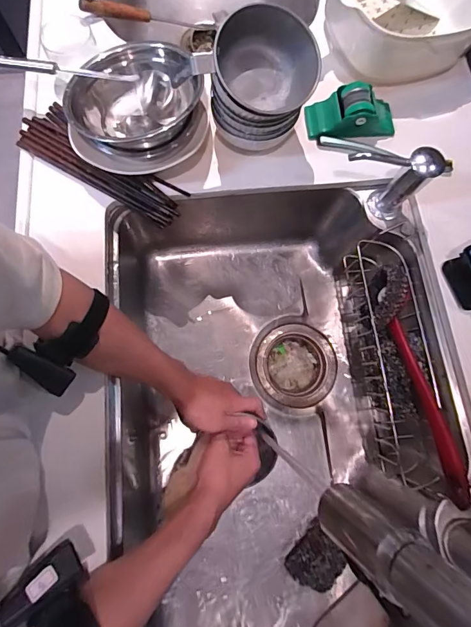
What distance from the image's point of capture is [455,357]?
1.746 feet

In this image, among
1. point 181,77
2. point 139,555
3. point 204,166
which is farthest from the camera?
point 204,166

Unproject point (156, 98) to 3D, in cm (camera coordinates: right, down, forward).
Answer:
(-10.0, -27.3, 45.7)

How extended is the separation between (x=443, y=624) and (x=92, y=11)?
77.0 centimetres

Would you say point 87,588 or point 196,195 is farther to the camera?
point 196,195

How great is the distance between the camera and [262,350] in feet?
2.496

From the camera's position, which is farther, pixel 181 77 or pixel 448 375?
pixel 448 375

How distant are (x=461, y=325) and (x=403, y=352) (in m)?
0.079

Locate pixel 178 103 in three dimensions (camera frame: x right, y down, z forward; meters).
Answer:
(-0.076, -0.282, 0.487)

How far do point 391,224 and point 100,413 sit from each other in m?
0.451

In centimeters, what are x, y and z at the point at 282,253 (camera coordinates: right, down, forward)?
(8.7, -12.2, 75.1)

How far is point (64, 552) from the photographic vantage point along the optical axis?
41.9 cm

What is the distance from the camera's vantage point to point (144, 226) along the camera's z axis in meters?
0.614

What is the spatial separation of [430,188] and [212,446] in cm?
45.2

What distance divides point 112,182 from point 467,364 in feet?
1.662

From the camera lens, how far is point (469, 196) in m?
0.549

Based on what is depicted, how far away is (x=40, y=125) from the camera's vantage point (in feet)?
1.680

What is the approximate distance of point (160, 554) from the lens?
1.495 ft

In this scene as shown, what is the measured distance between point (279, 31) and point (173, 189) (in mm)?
233

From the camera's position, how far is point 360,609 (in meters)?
0.646

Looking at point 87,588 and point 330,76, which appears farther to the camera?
point 330,76

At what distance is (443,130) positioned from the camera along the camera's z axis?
0.568 m

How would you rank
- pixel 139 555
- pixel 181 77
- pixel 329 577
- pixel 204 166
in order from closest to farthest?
pixel 181 77, pixel 139 555, pixel 204 166, pixel 329 577
